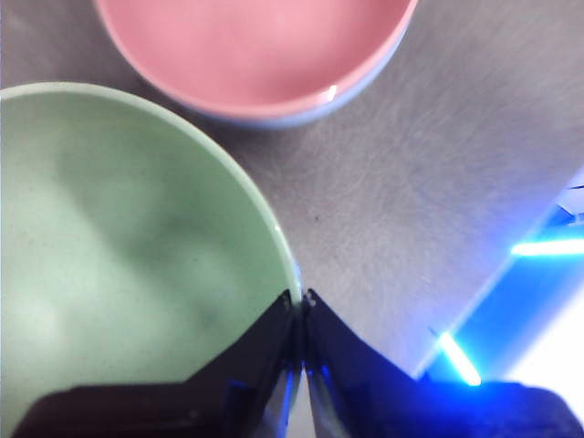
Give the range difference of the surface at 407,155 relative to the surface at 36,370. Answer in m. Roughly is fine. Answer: 0.10
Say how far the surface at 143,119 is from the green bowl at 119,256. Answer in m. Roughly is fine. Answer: 0.06
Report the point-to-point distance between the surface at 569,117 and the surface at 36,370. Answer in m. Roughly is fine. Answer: 0.32
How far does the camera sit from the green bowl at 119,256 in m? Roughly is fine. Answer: 0.17
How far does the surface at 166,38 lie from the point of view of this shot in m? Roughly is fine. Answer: 0.22
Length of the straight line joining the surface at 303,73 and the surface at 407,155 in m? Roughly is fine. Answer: 0.09
